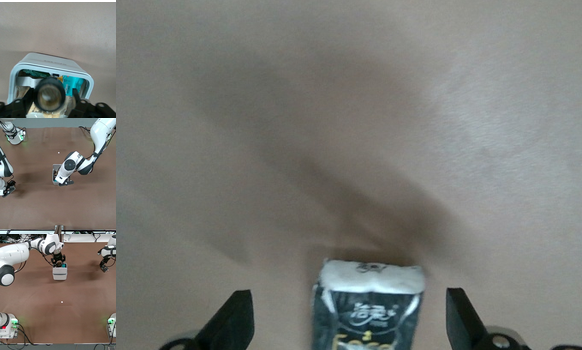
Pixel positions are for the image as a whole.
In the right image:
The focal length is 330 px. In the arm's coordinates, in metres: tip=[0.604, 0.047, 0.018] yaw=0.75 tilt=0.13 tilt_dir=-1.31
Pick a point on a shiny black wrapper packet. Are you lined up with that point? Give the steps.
Shiny black wrapper packet: pixel (365, 321)
Going straight down, the gripper lands at: (350, 295)
Offset right in the image ≈ 0.008 m
Offset up in the image ≈ -0.009 m
Image right, in the arm's axes = (cos(yaw), sin(yaw)) = (cos(0.75), sin(0.75)) = (0.732, 0.682)
Image up, in the arm's axes = (-sin(yaw), cos(yaw)) = (-0.682, 0.732)
Move = offset right · image right + offset up · image up = 0.008 · (0.732, 0.682) + (-0.009) · (-0.682, 0.732) = (0.012, -0.001) m
Target = tip + move = (0.604, 0.047) + (0.012, -0.001) = (0.616, 0.046) m
Distance to move = √(0.012² + (-0.001)²) = 0.012 m
Lined up (within 0.02 m)? 0.012 < 0.02, so yes
